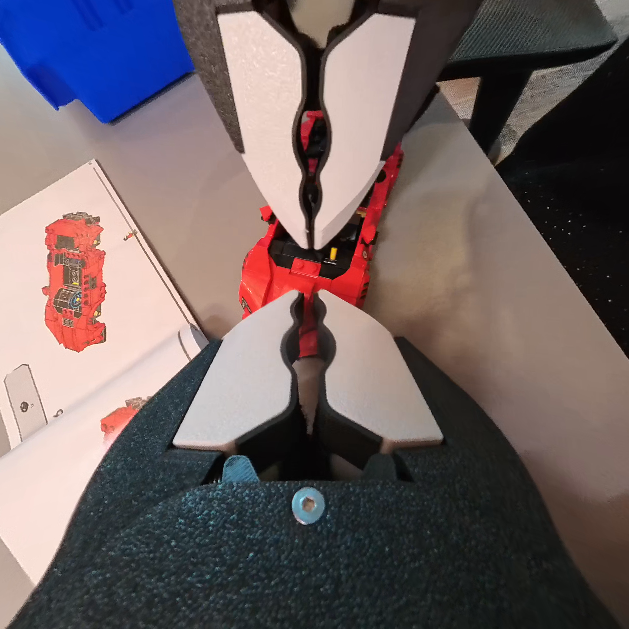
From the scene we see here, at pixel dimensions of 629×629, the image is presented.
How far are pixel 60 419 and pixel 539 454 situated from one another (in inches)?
9.90

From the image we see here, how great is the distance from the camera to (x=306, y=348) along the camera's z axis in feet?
0.495

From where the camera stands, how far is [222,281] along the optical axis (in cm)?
18.4

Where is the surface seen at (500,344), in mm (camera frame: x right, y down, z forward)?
(105, 17, 160)

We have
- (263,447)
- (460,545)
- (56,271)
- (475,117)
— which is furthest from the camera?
(475,117)

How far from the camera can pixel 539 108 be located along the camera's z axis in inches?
43.06

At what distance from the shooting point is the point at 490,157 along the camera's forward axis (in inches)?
36.57

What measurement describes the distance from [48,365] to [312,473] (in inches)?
7.03

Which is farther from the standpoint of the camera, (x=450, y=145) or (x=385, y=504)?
(x=450, y=145)

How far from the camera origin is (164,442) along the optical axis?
0.210 ft

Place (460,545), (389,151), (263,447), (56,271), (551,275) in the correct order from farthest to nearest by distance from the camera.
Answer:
1. (56,271)
2. (551,275)
3. (389,151)
4. (263,447)
5. (460,545)

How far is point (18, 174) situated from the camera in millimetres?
223

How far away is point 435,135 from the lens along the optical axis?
0.205m

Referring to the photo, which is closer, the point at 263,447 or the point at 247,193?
the point at 263,447

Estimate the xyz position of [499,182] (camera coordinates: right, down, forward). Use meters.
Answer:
(0.125, -0.090, 0.191)

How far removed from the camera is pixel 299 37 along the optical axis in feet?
0.309

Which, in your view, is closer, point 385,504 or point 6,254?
point 385,504

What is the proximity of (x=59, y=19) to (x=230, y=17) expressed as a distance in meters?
0.176

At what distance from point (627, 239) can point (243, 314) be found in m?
0.226

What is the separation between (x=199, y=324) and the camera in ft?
0.578

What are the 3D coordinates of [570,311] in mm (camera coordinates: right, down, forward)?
(147, -2, 163)

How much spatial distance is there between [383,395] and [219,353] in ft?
0.171

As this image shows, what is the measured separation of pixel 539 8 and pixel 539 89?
1.220 metres
